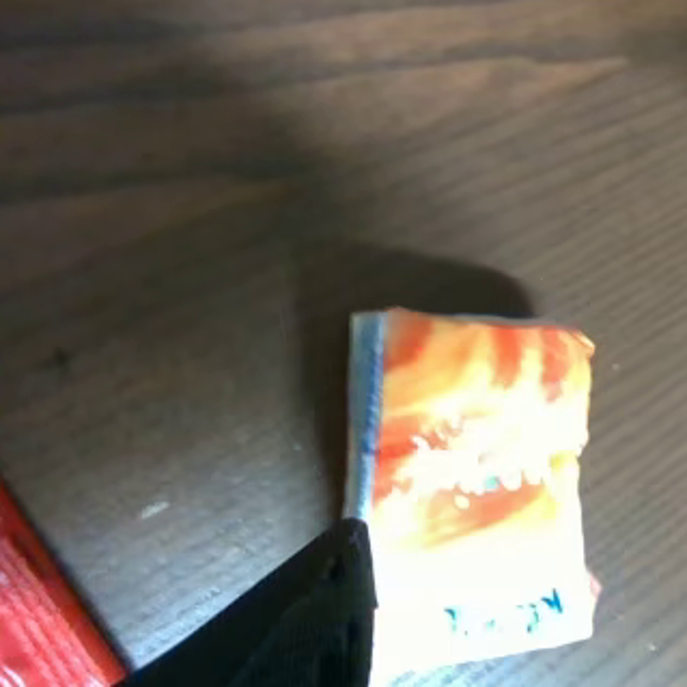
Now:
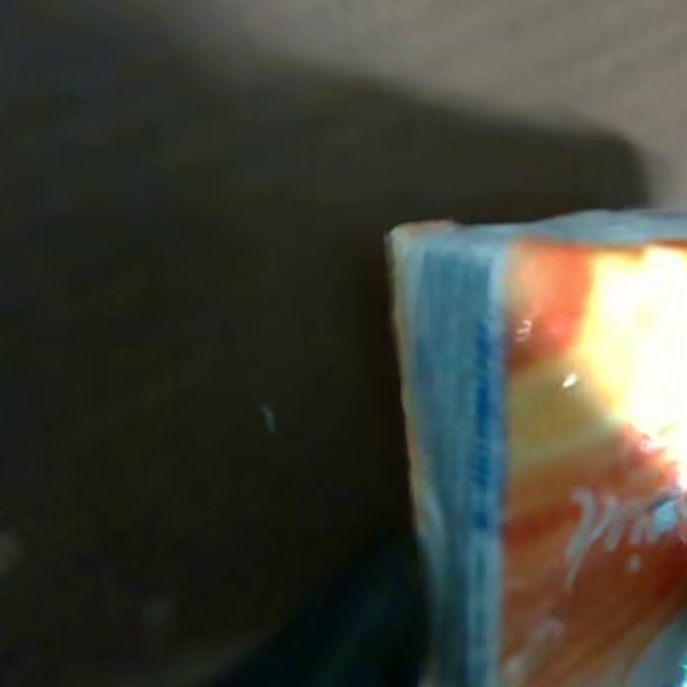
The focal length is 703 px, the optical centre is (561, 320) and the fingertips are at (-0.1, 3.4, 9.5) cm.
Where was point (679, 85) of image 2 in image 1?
[560, 256]
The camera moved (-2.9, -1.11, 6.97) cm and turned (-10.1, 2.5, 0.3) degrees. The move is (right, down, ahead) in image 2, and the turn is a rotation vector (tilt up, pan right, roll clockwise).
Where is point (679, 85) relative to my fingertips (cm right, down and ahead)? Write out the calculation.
In image 1: (560, 256)
Lens distortion: small
Without the rotation = (560, 256) rotated by (10.1, -2.5, -0.3) degrees = (528, 128)
Disparity in x = 528 - 679 = -151 px
Pixels from centre = 528 - 561 = -33 px
Depth = (focal length × move right - pixels from centre × move ahead) / disparity = (703 × (-2.9) - (-33) × 6.97) / (-151) = (-2038.7 - (-230.01)) / (-151) = -1808.69 / (-151) = 12.0 cm
Right of the camera = (x - centre x) × depth / focal length = (679 - 561) × 12.0 / 703 = 2.0 cm
Down from the camera = (y - centre y) × depth / focal length = (85 - 320) × 12.0 / 703 = -4.0 cm
Offset = (right, down, depth) - fingertips = (2.0, -4.0, 12.0) - (-0.1, 3.4, 9.5) = (2.1, -7.4, 2.5) cm
Between the fingers? no
